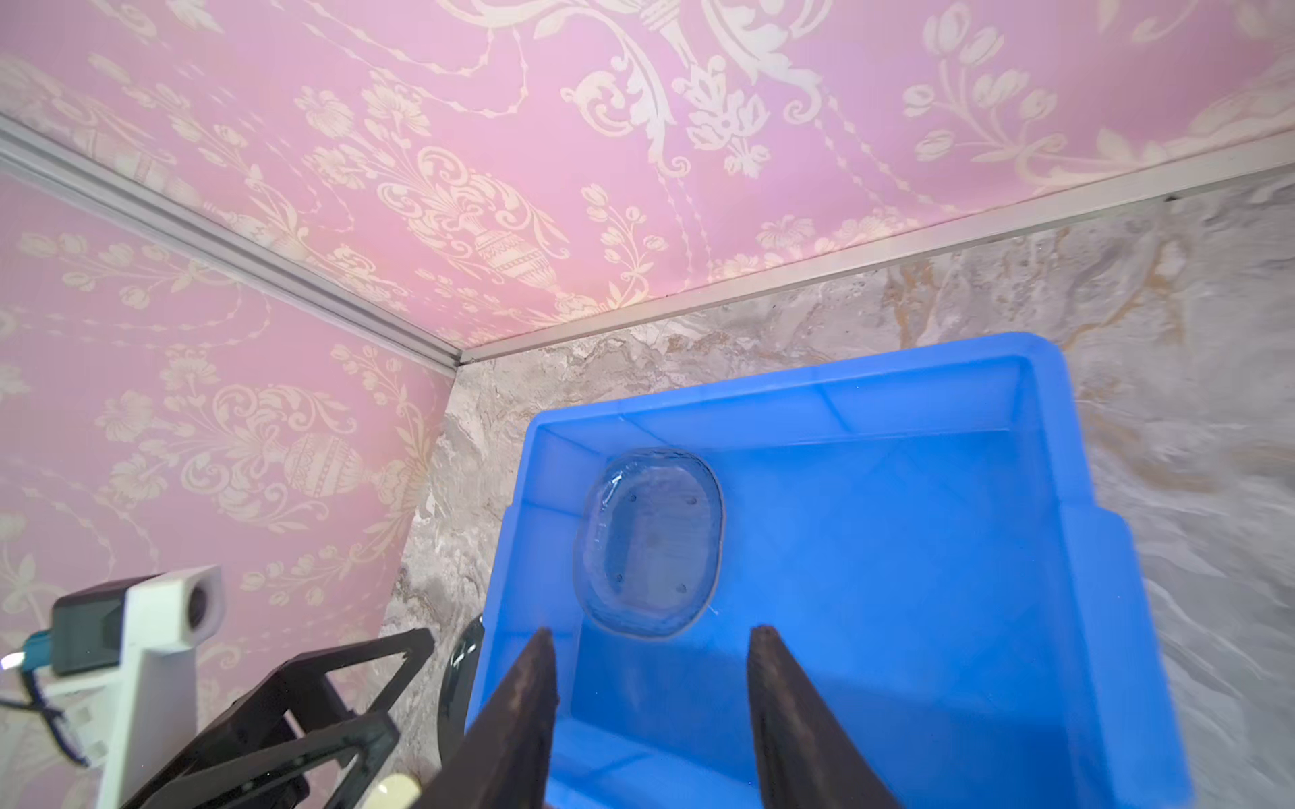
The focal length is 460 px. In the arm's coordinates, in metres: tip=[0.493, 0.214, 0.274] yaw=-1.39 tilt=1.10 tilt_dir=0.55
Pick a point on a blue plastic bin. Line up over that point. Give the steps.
Blue plastic bin: at (937, 568)
Going straight down, the gripper lands at: (886, 659)
Gap right in the image ≈ 0.040 m
Gap up in the image ≈ 0.045 m
Image right, in the arm's axes = (cos(yaw), sin(yaw)) = (cos(-1.39), sin(-1.39)) = (0.180, -0.984)
Image up, in the arm's axes = (-sin(yaw), cos(yaw)) = (0.984, 0.180)
Move = gap right * image right + gap up * image up = 0.040 * (0.180, -0.984) + 0.045 * (0.984, 0.180) = (0.051, -0.031) m
Target = tip + move = (0.493, 0.214) + (0.051, -0.031) = (0.544, 0.183) m
Length of the move = sqrt(0.051^2 + (-0.031)^2) = 0.060 m
Lined up before moving (within 0.02 m)? 0.060 >= 0.02, so no
